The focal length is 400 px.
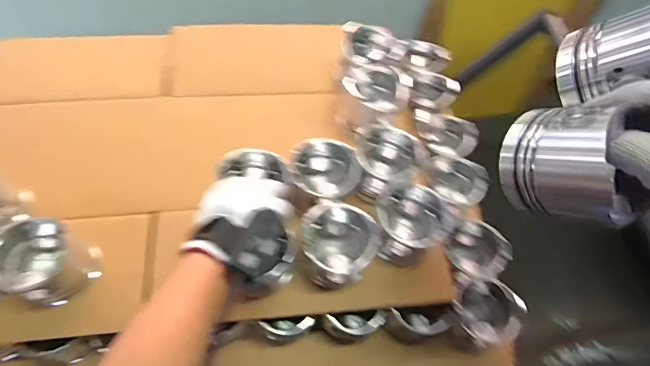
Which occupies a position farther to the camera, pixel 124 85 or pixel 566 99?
pixel 124 85

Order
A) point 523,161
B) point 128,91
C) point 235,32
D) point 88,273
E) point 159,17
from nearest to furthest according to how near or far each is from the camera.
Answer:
point 523,161
point 88,273
point 128,91
point 235,32
point 159,17

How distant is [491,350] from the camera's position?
0.595 meters

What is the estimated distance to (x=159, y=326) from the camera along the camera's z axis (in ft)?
1.082

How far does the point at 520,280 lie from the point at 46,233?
5.060 ft

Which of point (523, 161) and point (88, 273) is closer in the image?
point (523, 161)

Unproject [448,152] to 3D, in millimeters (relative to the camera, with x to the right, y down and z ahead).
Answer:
(211, -52, 691)

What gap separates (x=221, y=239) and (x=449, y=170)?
0.434 m

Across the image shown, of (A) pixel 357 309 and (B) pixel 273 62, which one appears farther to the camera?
(B) pixel 273 62

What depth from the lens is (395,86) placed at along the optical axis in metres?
0.624

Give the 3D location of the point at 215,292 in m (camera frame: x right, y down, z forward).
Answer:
(-0.102, 0.102, 0.366)

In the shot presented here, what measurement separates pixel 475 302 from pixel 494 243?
96mm

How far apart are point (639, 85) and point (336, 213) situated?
0.319 meters

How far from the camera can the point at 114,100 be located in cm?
63.0

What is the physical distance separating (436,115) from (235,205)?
468 mm

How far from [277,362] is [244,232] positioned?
0.295 metres

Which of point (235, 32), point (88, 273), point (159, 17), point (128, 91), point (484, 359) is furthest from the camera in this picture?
point (159, 17)

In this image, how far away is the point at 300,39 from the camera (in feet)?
2.342

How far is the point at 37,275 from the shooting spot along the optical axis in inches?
17.67

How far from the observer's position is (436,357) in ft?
1.986

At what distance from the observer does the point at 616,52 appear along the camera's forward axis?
0.327m

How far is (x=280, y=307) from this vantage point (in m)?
0.505

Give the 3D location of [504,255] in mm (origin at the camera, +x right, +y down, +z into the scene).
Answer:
(262, 106, 585)
